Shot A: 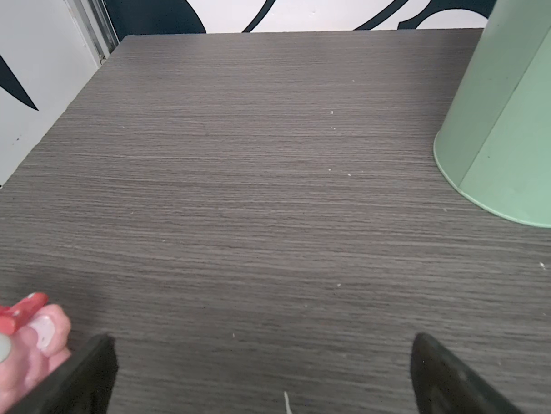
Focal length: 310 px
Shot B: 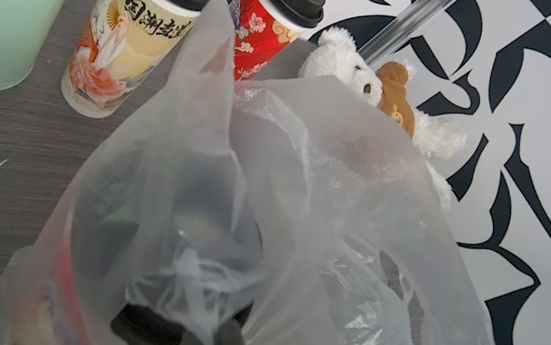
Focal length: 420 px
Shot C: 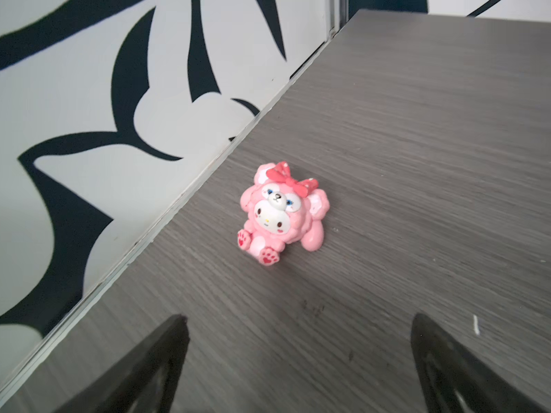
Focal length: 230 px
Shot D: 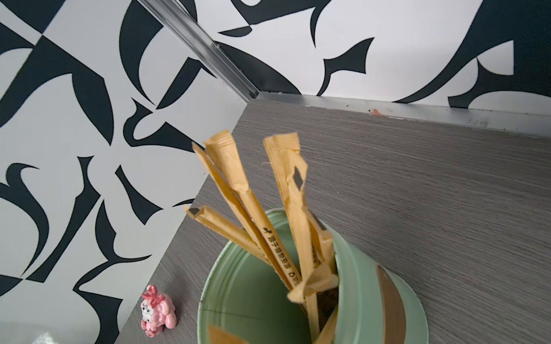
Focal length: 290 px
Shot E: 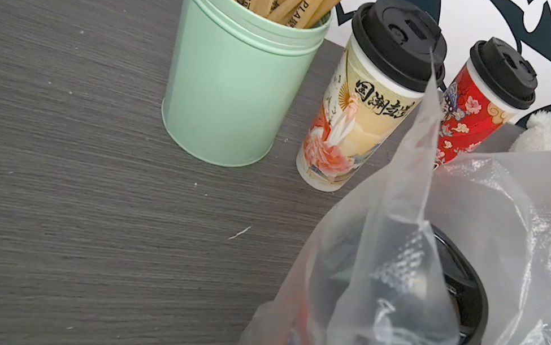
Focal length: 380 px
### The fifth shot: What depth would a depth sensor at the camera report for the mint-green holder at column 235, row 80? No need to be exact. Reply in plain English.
Estimated at 310 mm.

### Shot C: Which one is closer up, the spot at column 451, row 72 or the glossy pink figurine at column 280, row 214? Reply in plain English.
Closer: the glossy pink figurine at column 280, row 214

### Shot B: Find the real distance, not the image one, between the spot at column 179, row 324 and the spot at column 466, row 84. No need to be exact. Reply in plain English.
850 mm or so.

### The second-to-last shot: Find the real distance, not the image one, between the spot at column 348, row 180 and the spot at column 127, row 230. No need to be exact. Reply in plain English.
Approximately 438 mm.

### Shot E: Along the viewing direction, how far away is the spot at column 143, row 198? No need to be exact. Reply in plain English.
Its depth is about 345 mm.

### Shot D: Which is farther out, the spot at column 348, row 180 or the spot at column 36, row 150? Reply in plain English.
It's the spot at column 36, row 150.

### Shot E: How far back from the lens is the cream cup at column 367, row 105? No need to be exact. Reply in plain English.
It's roughly 306 mm from the lens.

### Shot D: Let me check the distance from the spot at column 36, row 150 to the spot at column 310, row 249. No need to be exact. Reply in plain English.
Just about 511 mm.

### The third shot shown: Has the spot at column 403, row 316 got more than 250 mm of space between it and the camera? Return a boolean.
False

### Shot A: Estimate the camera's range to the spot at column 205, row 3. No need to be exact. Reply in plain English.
About 377 mm.

